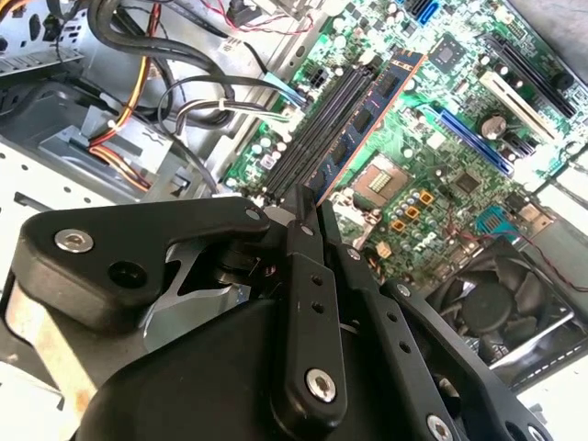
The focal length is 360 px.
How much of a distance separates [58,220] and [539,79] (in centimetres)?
33.6

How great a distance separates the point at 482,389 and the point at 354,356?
0.106 ft

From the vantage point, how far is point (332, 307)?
83 mm

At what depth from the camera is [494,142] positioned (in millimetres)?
315

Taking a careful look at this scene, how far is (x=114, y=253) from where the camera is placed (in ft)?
0.236

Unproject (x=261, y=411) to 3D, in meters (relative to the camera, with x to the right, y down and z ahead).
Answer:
(-0.005, 0.032, 0.061)

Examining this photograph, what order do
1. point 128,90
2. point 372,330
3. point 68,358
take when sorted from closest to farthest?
point 68,358
point 372,330
point 128,90

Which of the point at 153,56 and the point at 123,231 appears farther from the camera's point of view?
the point at 153,56

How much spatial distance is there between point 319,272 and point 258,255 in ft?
0.072

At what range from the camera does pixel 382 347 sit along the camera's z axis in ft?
0.260

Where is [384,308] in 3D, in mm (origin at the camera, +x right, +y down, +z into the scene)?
(23, 23, 93)

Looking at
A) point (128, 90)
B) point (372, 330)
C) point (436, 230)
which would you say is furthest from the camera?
point (436, 230)

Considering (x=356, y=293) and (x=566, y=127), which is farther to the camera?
(x=566, y=127)

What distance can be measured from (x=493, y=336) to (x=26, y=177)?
0.312m

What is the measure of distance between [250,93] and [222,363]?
0.907ft

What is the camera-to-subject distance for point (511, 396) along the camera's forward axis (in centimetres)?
8.7

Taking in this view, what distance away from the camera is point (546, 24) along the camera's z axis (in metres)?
0.253

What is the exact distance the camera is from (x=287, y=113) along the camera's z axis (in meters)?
0.285

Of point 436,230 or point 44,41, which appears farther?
point 436,230

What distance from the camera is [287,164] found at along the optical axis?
1.049 ft

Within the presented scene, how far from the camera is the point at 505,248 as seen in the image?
297 mm

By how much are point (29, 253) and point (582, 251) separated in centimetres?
34.4

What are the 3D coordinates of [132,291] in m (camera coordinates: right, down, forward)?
(-0.029, 0.013, 0.066)
